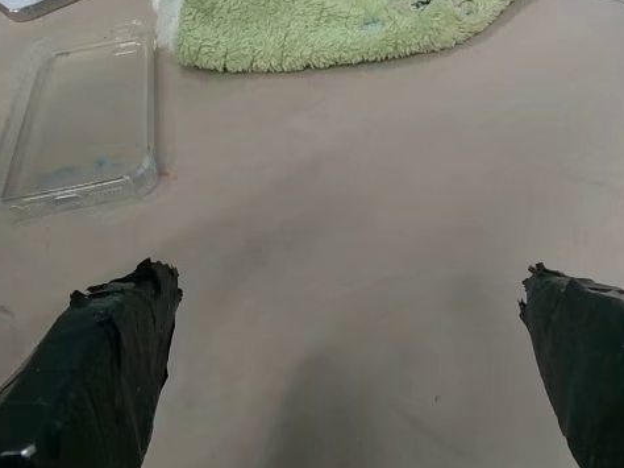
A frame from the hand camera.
Under 40 centimeters from the camera, pixel (454, 164)? (Y/N)
Y

Under 40 centimeters from the camera, pixel (211, 228)? (Y/N)
Y

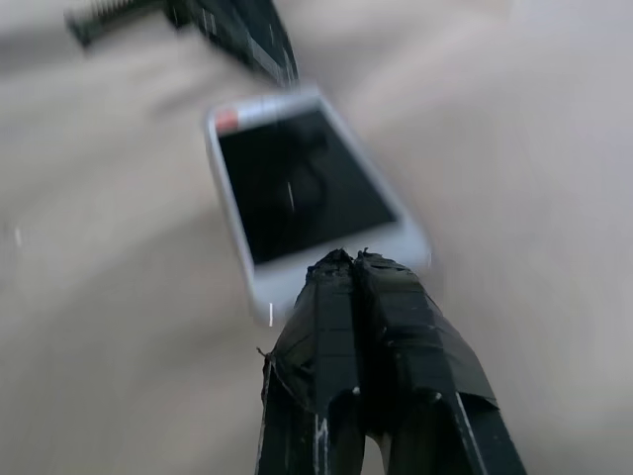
Under 14 centimeters from the camera, pixel (527, 441)? (Y/N)
Y

Under 4 centimeters from the camera, pixel (278, 390)? (Y/N)
N

